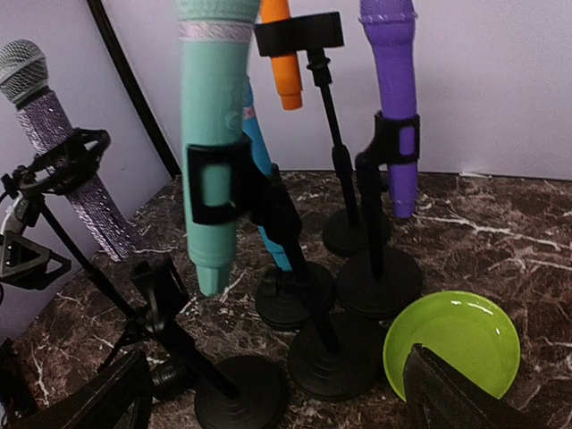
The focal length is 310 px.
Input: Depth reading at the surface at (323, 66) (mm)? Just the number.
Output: 310
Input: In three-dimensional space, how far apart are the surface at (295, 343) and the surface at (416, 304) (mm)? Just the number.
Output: 148
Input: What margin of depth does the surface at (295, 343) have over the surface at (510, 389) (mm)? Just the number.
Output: 125
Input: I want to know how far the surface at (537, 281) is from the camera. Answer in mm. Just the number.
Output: 284
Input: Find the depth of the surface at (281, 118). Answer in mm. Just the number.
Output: 655
